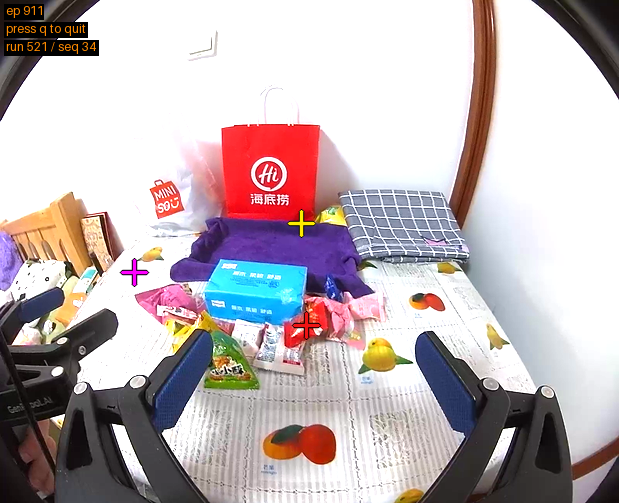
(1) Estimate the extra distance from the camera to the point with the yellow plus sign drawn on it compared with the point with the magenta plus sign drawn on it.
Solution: Approx. 6.1 in
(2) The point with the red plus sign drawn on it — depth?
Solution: Approx. 12.3 in
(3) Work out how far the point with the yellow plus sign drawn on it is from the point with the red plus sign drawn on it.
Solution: Approx. 13.0 in
